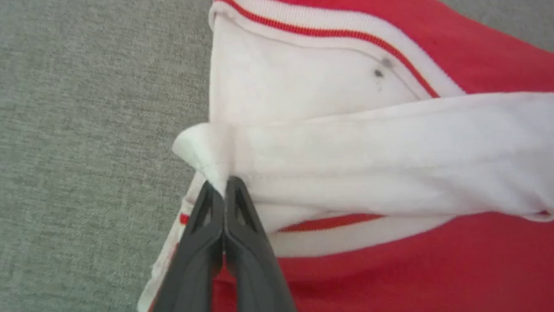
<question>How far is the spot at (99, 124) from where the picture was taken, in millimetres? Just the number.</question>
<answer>109</answer>
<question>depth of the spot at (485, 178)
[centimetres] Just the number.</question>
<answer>12.0</answer>
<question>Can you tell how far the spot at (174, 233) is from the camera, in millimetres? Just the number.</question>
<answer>109</answer>
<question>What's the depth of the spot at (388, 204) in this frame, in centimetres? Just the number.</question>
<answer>11.8</answer>
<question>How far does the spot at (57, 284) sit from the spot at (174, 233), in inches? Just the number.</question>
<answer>1.7</answer>
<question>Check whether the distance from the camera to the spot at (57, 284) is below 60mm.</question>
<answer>no</answer>
